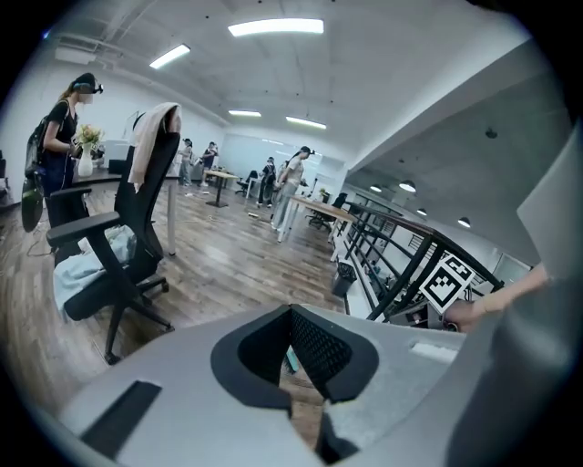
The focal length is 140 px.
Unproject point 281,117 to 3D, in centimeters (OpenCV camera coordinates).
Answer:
(-32.4, -437.7, 411.8)

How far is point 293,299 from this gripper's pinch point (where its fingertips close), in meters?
1.201

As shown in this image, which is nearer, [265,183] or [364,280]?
[364,280]

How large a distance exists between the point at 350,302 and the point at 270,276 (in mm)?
860

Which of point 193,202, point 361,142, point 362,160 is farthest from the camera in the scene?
point 361,142

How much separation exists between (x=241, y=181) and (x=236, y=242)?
13.909 feet

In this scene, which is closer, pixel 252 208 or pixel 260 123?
pixel 252 208

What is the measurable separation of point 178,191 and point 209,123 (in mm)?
3191

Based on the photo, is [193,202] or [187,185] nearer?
[193,202]

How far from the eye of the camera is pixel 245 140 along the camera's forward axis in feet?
15.364

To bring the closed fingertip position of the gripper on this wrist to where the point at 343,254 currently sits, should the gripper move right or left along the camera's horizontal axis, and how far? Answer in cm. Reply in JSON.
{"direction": "right", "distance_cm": 94.5}

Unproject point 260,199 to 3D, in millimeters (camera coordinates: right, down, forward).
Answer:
(-961, -1249, 4449)

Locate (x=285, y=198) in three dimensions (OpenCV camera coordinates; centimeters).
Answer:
(-8.0, -70.7, 248.0)

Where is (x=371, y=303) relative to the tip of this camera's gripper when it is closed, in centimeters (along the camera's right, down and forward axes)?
(72.2, 54.4, 95.9)

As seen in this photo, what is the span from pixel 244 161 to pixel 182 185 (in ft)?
8.138

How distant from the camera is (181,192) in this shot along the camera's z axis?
2.999m

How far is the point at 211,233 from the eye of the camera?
5.787 ft

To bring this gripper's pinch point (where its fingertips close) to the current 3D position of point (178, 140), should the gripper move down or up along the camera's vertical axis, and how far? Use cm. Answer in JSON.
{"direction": "up", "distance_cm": 43.9}

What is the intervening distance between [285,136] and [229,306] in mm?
5467

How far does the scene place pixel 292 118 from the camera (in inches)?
134.51

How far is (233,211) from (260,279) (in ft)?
7.116

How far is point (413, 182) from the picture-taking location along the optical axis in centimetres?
316.0

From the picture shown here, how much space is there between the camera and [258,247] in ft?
6.081

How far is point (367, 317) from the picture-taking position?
3.251 ft

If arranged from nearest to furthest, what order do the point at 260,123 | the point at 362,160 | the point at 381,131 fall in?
the point at 381,131 → the point at 362,160 → the point at 260,123

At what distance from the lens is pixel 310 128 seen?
4.113 meters

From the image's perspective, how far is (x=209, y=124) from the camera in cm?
389.5
